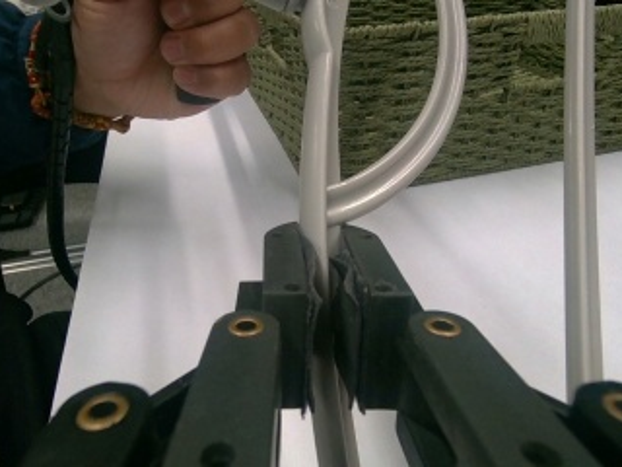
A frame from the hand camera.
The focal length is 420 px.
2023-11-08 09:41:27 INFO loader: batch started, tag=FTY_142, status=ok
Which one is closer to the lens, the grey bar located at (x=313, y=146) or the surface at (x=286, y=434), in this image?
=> the grey bar located at (x=313, y=146)
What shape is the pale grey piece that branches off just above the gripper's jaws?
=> A smooth curve
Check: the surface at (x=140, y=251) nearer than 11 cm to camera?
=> nope
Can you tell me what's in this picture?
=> A black gripper is closed around a pale grey frame over a white table, with a green woven basket behind it and a person's hand at the upper left.
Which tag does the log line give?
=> The tag given is FTY_142.
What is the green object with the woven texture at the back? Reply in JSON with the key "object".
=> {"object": "basket"}
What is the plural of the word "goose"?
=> Geese
